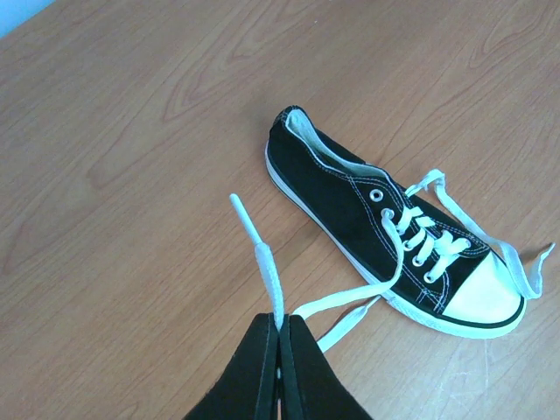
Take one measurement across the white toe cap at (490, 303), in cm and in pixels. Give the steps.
Actual size ≈ 4.2 cm
Opposite edges: (465, 280), (507, 318)
Size in pixels = √((507 - 465)² + (318 - 280)²) = 57 px
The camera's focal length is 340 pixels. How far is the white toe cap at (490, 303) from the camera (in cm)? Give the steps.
Depth = focal length × actual size / size in pixels = 340 × 4.2 / 57 = 25.1 cm
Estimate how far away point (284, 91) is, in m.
0.354
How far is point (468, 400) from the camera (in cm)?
28.2
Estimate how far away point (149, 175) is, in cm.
32.7
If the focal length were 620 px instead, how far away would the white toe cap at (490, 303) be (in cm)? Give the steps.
Depth = focal length × actual size / size in pixels = 620 × 4.2 / 57 = 45.7 cm
